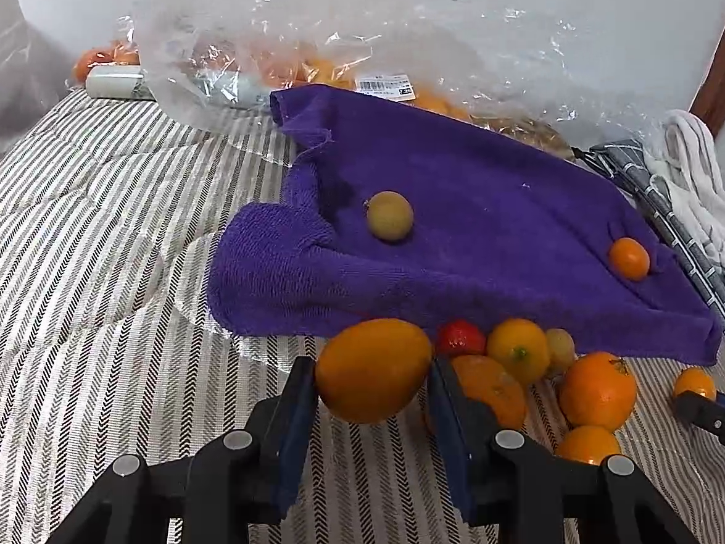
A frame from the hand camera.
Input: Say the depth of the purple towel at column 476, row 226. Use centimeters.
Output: 25.2 cm.
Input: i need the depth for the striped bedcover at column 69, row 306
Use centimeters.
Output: 12.7 cm.
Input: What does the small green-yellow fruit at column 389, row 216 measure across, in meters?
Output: 0.026 m.
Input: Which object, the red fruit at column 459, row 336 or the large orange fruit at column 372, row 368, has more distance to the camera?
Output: The red fruit.
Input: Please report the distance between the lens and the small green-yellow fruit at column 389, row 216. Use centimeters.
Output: 19.6 cm.
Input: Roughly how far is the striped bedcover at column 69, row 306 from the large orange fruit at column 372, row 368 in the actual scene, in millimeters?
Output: 135 mm.
